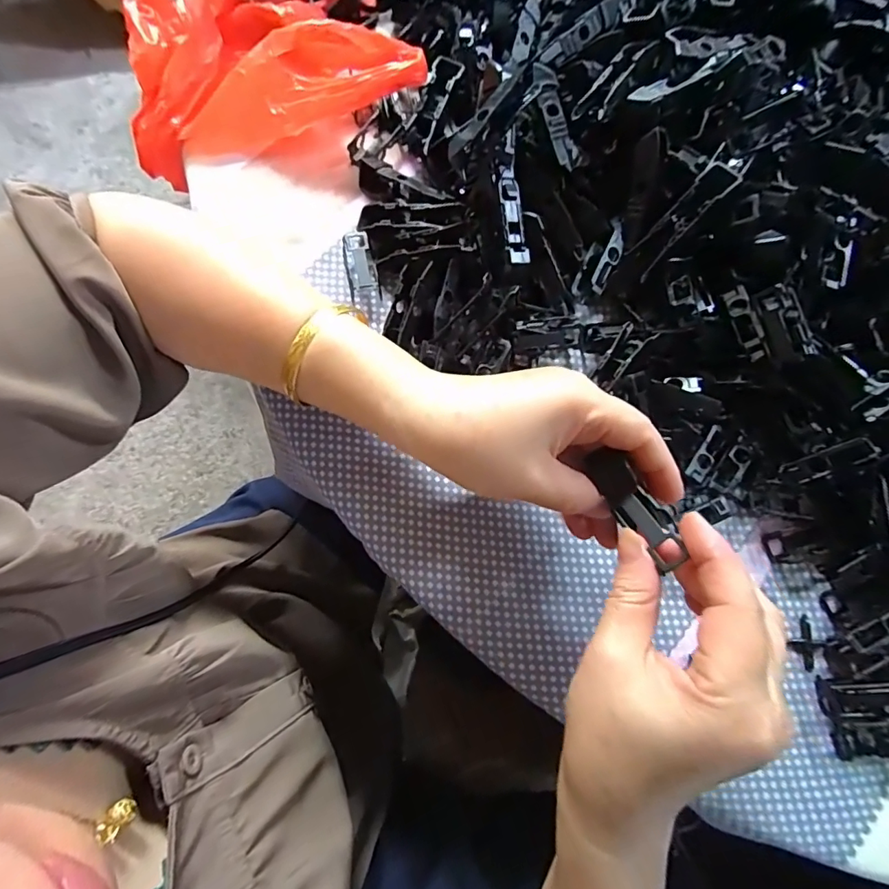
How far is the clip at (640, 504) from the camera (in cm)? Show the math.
Opposite edges: (591, 451), (682, 563)
Real size ≈ 6.4 cm
Size in the image = √((682 - 591)² + (563 - 451)²) = 144 px
Focal length ≈ 480 px
Distance = focal length · real size / size in the image = 480 · 6.4 / 144 = 21.3 cm
